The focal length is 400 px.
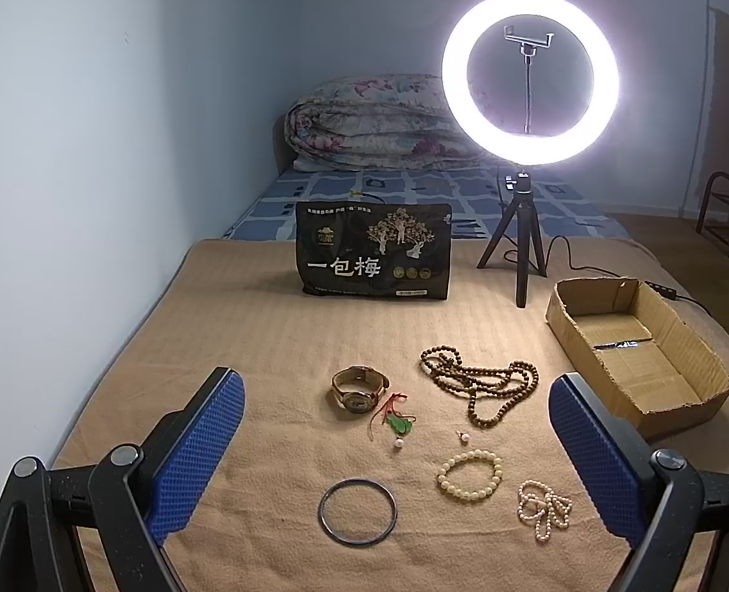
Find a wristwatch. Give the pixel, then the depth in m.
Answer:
(358,389), 0.453 m

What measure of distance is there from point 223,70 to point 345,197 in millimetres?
480

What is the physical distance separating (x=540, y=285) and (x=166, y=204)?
0.681 metres

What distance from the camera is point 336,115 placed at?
3.967 feet

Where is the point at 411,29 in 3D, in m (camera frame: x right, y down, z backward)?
(0.186, -1.133, -1.403)

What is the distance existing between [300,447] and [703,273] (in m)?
1.765

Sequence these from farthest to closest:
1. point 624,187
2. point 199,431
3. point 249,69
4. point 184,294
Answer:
1. point 624,187
2. point 249,69
3. point 184,294
4. point 199,431

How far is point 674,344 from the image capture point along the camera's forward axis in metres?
0.425

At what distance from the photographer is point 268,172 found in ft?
3.973

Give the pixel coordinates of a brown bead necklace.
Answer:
(481, 380)

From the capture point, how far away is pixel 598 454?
0.077 metres

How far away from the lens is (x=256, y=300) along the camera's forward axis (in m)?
0.622

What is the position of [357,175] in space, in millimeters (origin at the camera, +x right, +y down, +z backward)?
(-26, -396, -1265)

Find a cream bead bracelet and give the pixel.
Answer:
(470, 476)

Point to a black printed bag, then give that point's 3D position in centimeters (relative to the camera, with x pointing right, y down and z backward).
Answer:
(374, 259), at (1.5, -5.5, -59.9)

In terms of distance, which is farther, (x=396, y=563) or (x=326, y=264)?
(x=326, y=264)

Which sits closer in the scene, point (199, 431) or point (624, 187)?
point (199, 431)

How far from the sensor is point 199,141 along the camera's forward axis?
2.422 ft

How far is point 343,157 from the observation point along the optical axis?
128.6 cm

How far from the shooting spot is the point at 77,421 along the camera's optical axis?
0.383 meters

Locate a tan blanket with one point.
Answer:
[276,335]

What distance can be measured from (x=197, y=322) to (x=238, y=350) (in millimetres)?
104

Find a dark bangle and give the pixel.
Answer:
[358, 512]
